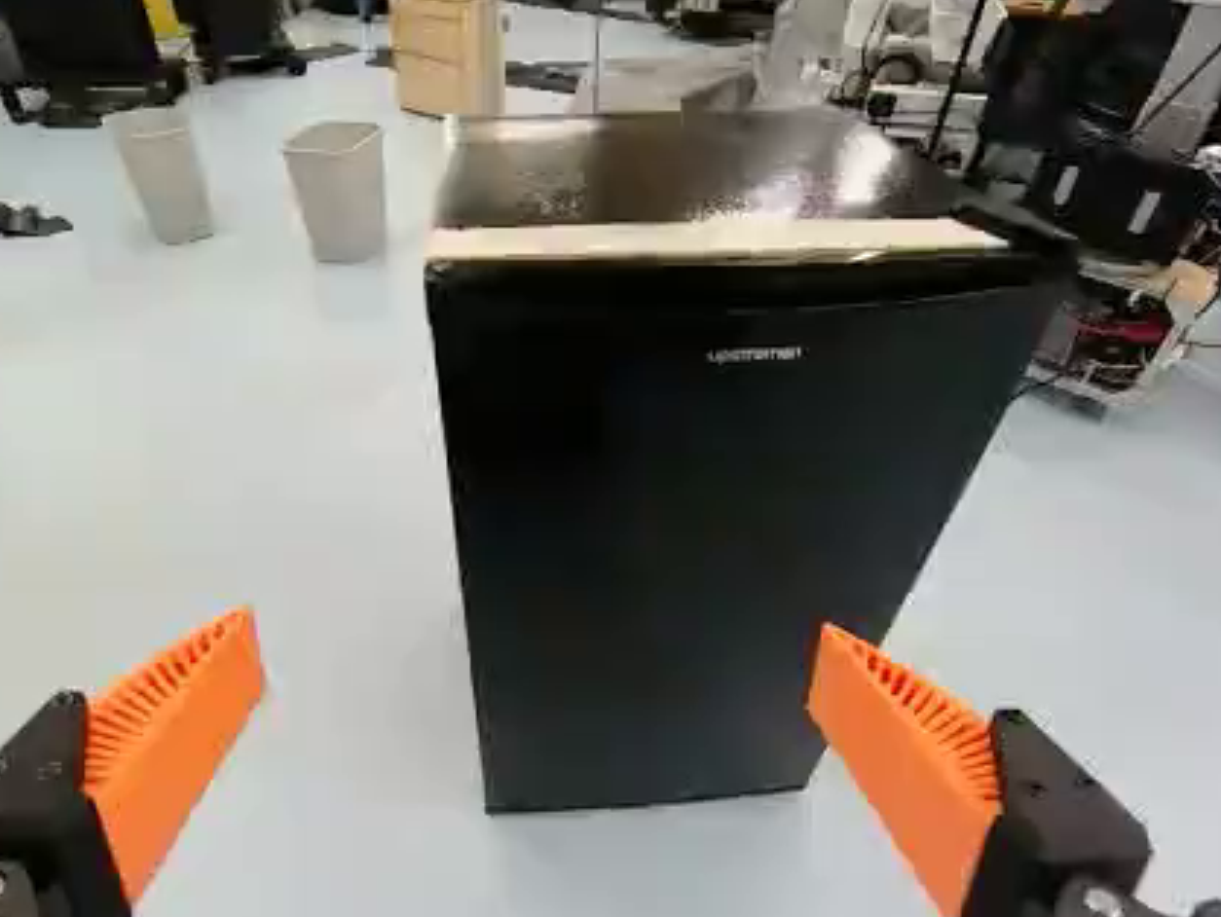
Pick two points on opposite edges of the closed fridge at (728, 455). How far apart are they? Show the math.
Physical size ≈ 45.4 cm
Edge pixels: (449, 471), (991, 440)
Size in pixels = √((991 − 449)² + (471 − 440)²) = 543 px
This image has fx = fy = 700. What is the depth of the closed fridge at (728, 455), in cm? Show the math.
Depth = focal length × physical size / size in pixels = 700 × 45.4 / 543 = 58.5 cm
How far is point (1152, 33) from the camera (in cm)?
194.1
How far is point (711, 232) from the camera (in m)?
0.53
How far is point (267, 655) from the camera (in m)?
1.14
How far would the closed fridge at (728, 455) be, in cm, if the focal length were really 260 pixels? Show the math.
Depth = focal length × physical size / size in pixels = 260 × 45.4 / 543 = 21.7 cm
